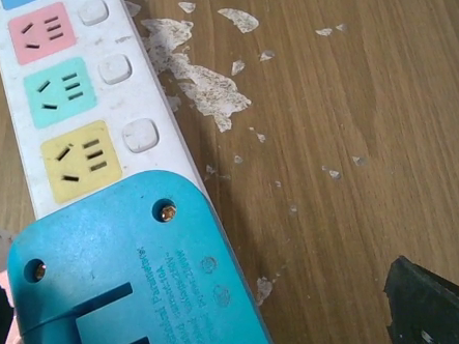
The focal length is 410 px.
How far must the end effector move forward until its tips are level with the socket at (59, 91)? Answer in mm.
131 millimetres
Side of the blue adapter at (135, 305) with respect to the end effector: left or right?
Left
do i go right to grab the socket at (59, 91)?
No
